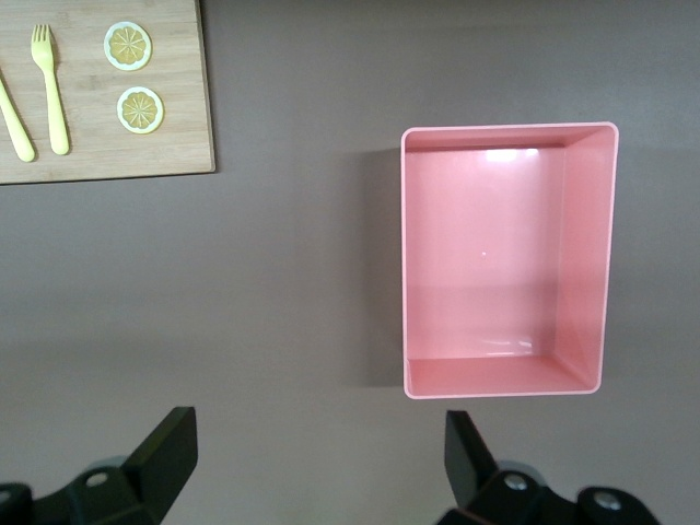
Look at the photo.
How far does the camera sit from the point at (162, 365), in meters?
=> Roughly 0.624 m.
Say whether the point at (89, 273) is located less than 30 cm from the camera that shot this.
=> No.
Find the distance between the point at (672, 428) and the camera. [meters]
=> Roughly 0.634 m.
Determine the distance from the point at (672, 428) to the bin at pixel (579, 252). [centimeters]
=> Roughly 33.5 cm.
